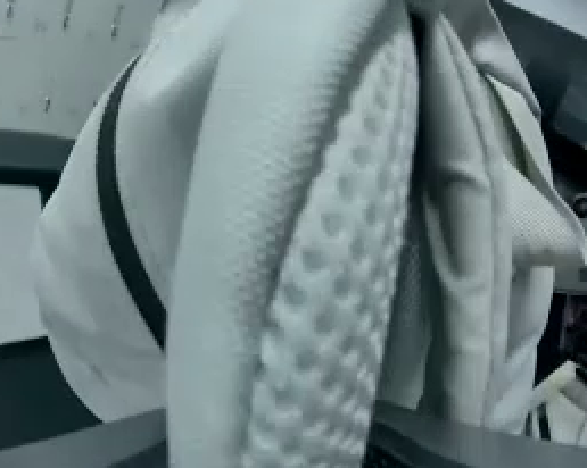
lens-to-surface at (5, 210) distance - 113.4 cm.
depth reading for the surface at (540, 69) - 38.2 cm.
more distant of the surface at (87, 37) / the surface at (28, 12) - The surface at (87, 37).
